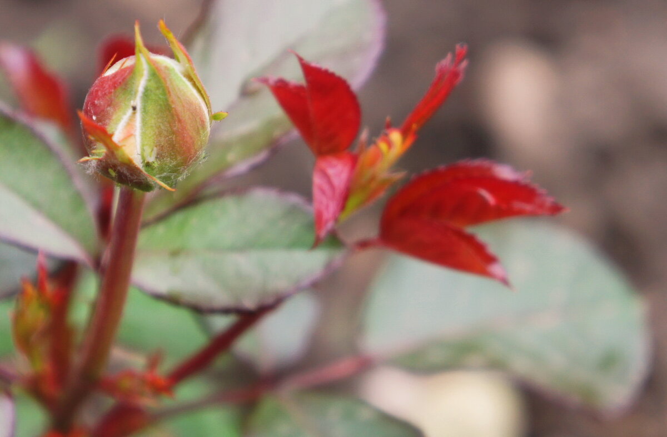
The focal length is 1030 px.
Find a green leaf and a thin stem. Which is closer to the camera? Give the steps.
Green leaf: at (523, 324), depth ~ 17.5 cm
Thin stem: at (105, 306), depth ~ 11.3 cm
Comparison: 11.3 < 17.5
Answer: thin stem
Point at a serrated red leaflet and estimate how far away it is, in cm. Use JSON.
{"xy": [459, 210], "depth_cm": 11.6}
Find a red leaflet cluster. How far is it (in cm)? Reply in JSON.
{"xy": [424, 194], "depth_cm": 11.6}
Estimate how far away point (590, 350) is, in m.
0.172
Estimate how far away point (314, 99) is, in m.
0.110
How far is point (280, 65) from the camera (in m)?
0.126
